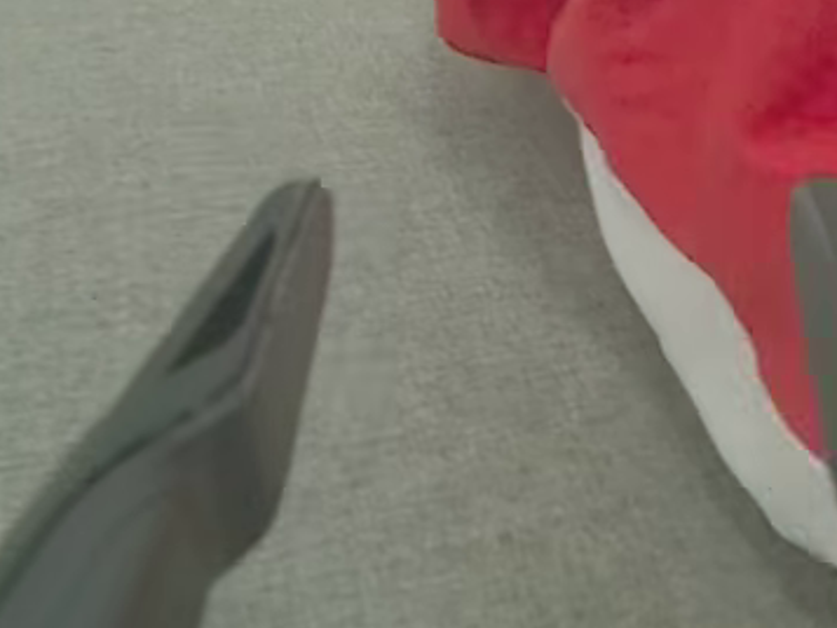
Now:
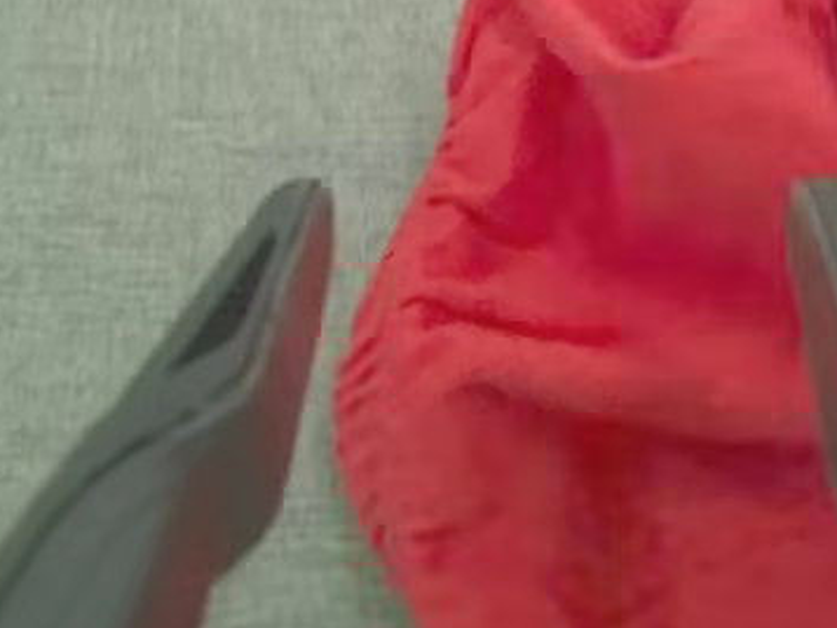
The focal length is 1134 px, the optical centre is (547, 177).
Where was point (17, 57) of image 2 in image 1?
out of view
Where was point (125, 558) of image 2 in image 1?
on the gripper
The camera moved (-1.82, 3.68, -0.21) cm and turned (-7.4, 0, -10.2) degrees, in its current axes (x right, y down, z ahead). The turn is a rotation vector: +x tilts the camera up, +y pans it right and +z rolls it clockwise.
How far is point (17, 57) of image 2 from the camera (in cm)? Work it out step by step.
Same point in image 1: out of view, so can't triangulate
Depth ~ 18.5 cm
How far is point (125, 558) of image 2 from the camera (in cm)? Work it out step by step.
Same point in image 1: it moves with the camera, so can't triangulate
Depth ~ 7.1 cm
